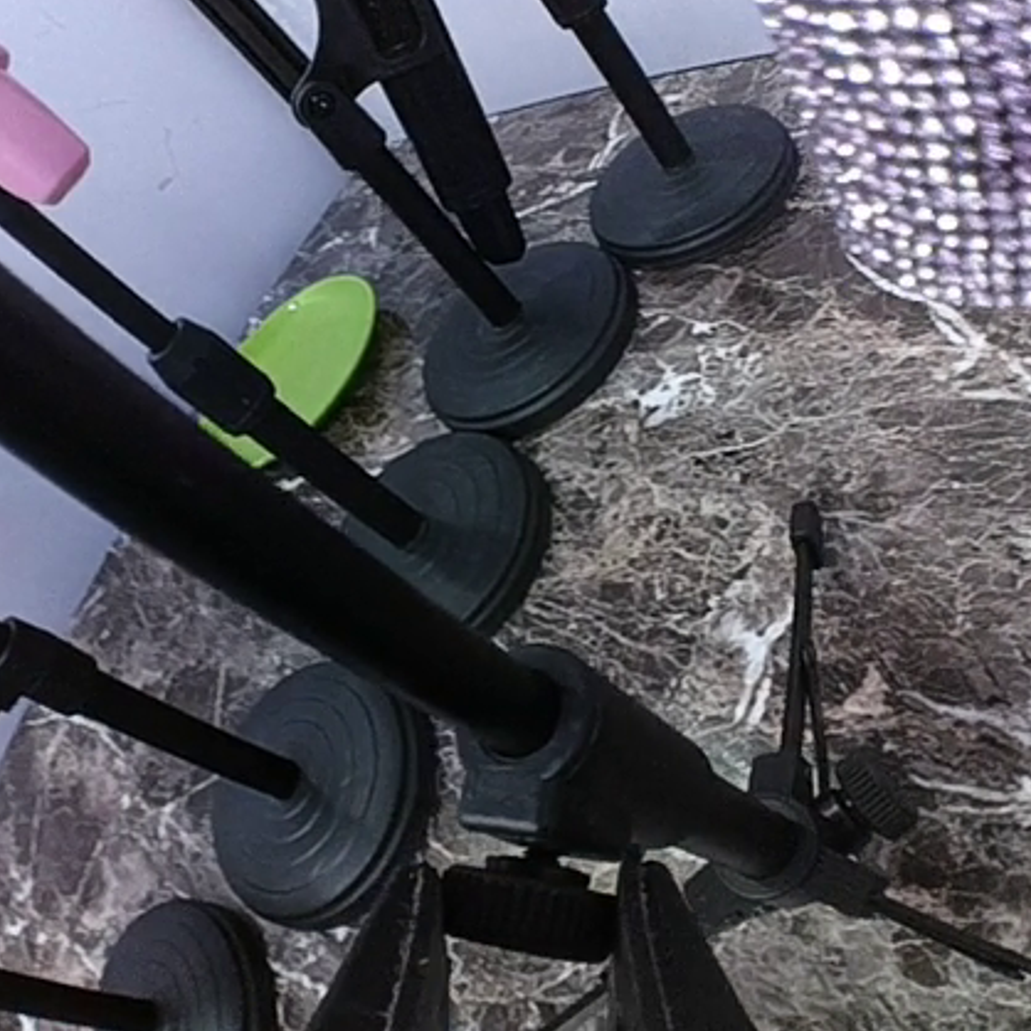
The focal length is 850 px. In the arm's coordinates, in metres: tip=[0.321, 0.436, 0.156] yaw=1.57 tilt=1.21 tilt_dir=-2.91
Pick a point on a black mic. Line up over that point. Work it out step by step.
Black mic: at (381, 25)
Going straight down, the gripper lands at: (527, 900)
Gap right in the picture ≈ -0.046 m
Gap up in the picture ≈ 0.280 m
Picture right, in the arm's axes = (cos(yaw), sin(yaw)) = (cos(1.57), sin(1.57)) = (0.001, 1.000)
Picture up, in the arm's axes = (-sin(yaw), cos(yaw)) = (-1.000, 0.001)
Move = gap right * picture right + gap up * picture up = -0.046 * (0.001, 1.000) + 0.280 * (-1.000, 0.001) = (-0.280, -0.046) m
Target = tip + move = (0.321, 0.436) + (-0.280, -0.046) = (0.041, 0.390) m
Distance to move = sqrt((-0.280)^2 + (-0.046)^2) = 0.284 m
Lined up already (within 0.02 m)? 0.284 >= 0.02, so no
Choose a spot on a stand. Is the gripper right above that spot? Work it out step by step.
Stand: at (691, 191)
Going straight down, the gripper lands at: (527, 900)
Gap right in the picture ≈ 0.016 m
Gap up in the picture ≈ 0.313 m
Picture right, in the arm's axes = (cos(yaw), sin(yaw)) = (cos(1.57), sin(1.57)) = (0.001, 1.000)
Picture up, in the arm's axes = (-sin(yaw), cos(yaw)) = (-1.000, 0.001)
Move = gap right * picture right + gap up * picture up = 0.016 * (0.001, 1.000) + 0.313 * (-1.000, 0.001) = (-0.313, 0.016) m
Target = tip + move = (0.321, 0.436) + (-0.313, 0.016) = (0.008, 0.452) m
Distance to move = sqrt((-0.313)^2 + 0.016^2) = 0.313 m
Lined up (within 0.02 m)? 0.313 >= 0.02, so no
